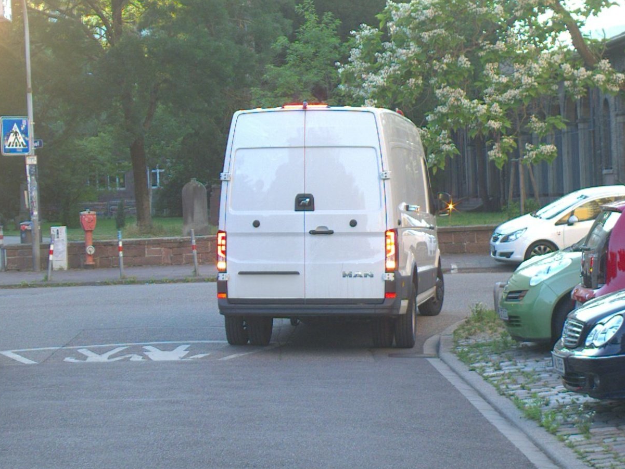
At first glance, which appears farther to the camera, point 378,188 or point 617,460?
point 378,188

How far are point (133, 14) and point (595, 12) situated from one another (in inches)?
1017

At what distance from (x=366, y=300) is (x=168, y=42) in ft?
118

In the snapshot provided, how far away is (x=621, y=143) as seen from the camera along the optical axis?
61.3 metres

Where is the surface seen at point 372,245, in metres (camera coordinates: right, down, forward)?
(0.61, 0.12, 18.12)

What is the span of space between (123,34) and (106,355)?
4502 cm

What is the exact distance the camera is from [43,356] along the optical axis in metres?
19.1

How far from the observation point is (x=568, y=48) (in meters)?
39.5

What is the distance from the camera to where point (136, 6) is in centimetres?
5869

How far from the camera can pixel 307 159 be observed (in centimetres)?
1823

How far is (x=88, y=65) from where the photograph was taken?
206 feet

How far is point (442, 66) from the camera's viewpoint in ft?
125

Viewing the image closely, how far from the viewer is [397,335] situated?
18996mm

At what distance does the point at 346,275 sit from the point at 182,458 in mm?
7196

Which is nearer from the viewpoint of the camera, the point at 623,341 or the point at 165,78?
the point at 623,341

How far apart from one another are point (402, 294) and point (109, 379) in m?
3.44

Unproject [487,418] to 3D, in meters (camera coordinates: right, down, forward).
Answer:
(1.33, 1.39, 13.53)

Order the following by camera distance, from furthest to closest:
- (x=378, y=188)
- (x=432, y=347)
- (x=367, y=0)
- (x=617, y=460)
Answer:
1. (x=367, y=0)
2. (x=432, y=347)
3. (x=378, y=188)
4. (x=617, y=460)

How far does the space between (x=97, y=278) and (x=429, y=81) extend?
788cm

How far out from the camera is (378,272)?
1814 centimetres

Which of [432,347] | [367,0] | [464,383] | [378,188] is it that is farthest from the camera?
[367,0]

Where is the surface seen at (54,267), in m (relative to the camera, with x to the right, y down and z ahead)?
(-5.61, 0.72, 38.74)

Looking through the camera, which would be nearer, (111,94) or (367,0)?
(111,94)
